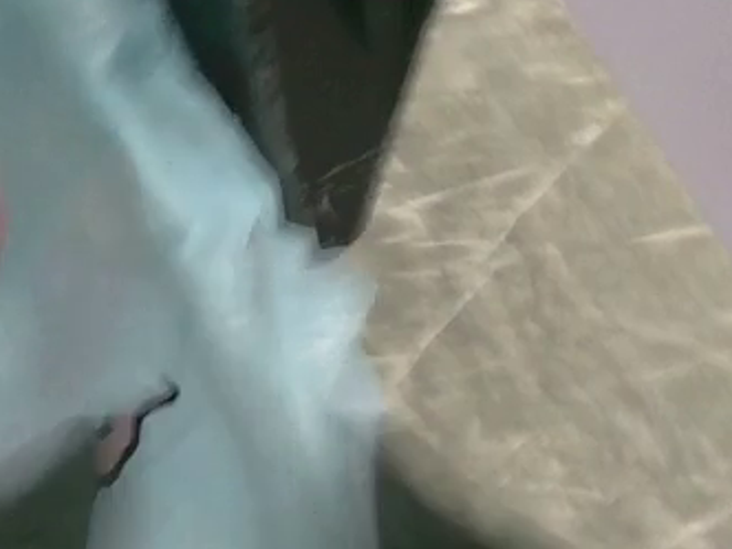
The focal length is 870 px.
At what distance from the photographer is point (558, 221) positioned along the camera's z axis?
476 mm

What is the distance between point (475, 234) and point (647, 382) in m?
0.12

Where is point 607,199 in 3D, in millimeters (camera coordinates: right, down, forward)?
(132, -41, 504)

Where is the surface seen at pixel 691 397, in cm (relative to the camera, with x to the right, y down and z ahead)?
(17.2, 6.7, 48.2)

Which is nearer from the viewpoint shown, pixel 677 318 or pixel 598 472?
pixel 598 472

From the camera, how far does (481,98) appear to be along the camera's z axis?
18.88 inches

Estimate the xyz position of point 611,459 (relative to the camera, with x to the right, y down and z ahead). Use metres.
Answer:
(0.119, 0.091, 0.436)

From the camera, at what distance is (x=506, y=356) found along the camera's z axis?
0.42 m

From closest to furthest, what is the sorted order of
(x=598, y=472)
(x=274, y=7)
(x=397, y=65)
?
1. (x=274, y=7)
2. (x=397, y=65)
3. (x=598, y=472)

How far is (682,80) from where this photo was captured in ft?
1.73

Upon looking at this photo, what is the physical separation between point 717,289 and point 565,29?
0.578ft

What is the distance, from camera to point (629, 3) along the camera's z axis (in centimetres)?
52.8

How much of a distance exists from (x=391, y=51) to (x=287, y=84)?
2.3cm

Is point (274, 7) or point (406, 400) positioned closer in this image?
point (274, 7)

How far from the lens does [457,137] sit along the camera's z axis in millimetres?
458

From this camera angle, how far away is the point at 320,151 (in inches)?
5.39

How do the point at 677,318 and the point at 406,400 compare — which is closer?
the point at 406,400

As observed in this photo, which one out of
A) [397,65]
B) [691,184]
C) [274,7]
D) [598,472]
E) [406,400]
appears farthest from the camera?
[691,184]

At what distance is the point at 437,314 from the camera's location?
1.346ft

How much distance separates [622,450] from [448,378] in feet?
0.35

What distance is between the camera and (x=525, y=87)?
50.2 centimetres

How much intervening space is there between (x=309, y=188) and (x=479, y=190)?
0.32 metres

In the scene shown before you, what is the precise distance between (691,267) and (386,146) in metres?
0.41
